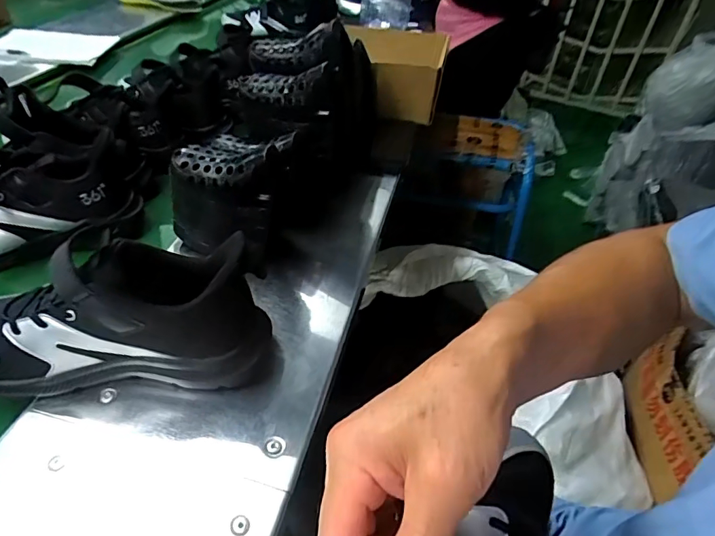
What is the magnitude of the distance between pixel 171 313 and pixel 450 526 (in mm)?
245

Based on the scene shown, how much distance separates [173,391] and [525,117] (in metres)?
2.110

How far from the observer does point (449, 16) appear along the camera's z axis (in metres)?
1.262

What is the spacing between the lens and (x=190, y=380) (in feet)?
1.298

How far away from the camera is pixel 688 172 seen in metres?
1.467

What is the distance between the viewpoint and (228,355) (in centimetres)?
38.7

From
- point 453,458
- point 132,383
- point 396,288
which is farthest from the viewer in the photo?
point 396,288

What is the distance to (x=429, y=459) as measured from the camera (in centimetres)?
20.4

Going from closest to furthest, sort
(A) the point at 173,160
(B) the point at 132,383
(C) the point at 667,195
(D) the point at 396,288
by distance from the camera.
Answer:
(B) the point at 132,383 < (A) the point at 173,160 < (D) the point at 396,288 < (C) the point at 667,195

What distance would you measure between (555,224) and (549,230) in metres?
0.035

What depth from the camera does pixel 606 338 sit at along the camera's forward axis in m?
0.304

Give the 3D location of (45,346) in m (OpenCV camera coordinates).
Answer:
(-0.249, 0.063, 0.354)

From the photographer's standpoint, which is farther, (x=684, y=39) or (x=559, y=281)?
(x=684, y=39)

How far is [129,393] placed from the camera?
410 mm

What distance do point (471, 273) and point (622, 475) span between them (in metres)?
0.404

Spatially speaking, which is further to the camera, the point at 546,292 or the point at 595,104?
the point at 595,104

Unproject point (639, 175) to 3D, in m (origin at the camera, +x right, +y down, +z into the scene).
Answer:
(0.918, -0.303, 1.605)

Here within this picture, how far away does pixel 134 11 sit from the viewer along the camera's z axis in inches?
56.96

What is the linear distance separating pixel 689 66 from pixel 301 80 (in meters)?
1.721

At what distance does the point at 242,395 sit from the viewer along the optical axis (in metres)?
0.403

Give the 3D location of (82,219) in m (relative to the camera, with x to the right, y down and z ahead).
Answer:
(-0.334, -0.059, 0.542)

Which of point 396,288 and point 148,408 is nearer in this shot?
point 148,408

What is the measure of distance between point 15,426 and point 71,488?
0.236 ft
